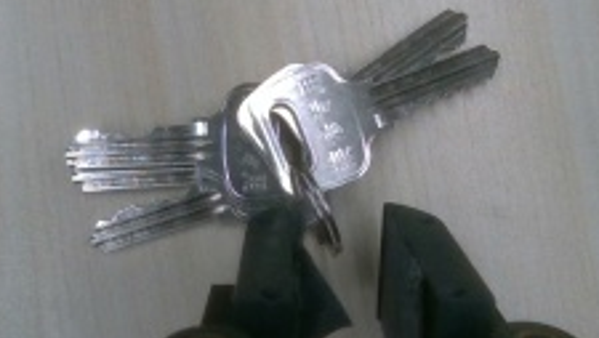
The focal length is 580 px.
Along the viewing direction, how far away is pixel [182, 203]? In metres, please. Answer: 0.122 m
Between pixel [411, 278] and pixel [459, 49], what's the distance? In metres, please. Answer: 0.059 m
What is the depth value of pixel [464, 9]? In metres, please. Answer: 0.122 m
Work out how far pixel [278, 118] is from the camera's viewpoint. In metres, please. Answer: 0.121 m
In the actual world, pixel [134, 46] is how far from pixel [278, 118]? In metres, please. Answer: 0.033 m
